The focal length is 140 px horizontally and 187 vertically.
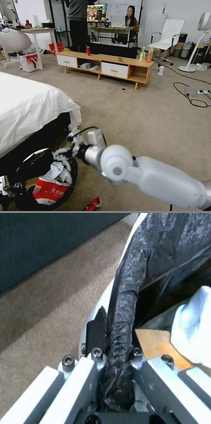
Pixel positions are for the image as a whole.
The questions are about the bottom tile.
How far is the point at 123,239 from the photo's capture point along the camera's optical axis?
0.693 metres

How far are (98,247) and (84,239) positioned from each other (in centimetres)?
30.9

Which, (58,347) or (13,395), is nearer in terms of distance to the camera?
(13,395)

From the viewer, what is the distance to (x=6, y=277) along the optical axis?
0.226 metres

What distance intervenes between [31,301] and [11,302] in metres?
0.058

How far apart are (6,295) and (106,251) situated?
0.412 m

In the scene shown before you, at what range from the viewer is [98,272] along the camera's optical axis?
572 millimetres

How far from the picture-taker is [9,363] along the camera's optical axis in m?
0.360

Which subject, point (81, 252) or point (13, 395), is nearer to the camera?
point (13, 395)

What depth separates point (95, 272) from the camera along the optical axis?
569 mm

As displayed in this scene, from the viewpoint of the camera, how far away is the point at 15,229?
19.2 centimetres

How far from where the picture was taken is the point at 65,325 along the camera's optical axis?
0.451m

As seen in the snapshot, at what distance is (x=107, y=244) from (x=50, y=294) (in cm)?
32.3

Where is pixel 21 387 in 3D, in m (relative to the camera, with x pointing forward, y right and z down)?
(0.350, -0.216, 0.135)

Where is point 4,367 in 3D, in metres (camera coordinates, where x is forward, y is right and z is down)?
(0.354, -0.266, 0.096)

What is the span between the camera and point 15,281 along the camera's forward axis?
0.244 meters

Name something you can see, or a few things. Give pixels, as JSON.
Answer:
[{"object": "brown paper bag", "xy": [156, 344]}]

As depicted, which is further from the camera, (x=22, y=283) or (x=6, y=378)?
(x=22, y=283)
